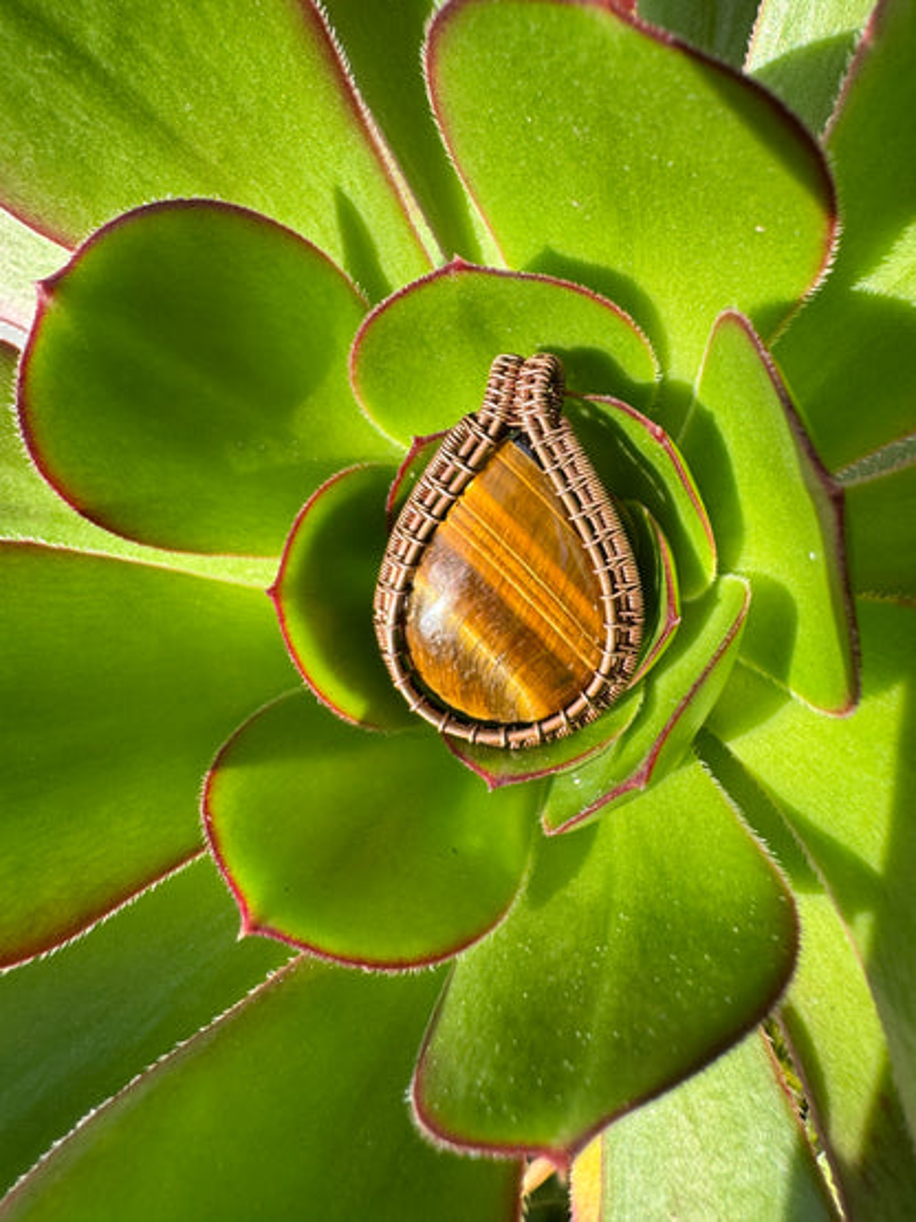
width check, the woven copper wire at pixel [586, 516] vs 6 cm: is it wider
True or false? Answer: False.
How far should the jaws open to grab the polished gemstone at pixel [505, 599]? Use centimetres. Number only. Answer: 2.2
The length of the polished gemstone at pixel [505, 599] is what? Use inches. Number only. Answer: 1.3
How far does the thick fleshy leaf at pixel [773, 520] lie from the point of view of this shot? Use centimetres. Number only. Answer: 20.8
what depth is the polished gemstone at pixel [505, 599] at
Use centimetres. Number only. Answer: 22.1
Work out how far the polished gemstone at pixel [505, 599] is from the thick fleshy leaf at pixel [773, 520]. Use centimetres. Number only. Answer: 3.3
